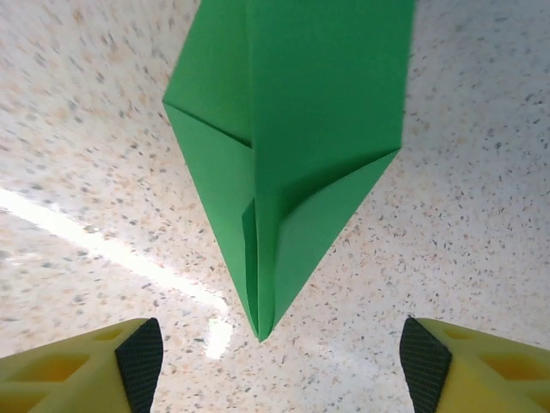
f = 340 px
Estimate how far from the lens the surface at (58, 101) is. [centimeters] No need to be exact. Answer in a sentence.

From where the picture was taken, the surface at (58, 101) is about 15 cm away.

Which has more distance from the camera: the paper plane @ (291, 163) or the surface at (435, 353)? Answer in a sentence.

Checking the surface at (435, 353) against the paper plane @ (291, 163), the farther from the camera turns out to be the paper plane @ (291, 163).

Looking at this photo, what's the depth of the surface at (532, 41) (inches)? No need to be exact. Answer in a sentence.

In this image, the depth of the surface at (532, 41) is roughly 7 in.

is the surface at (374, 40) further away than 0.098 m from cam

Yes

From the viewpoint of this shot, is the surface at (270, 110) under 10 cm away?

No

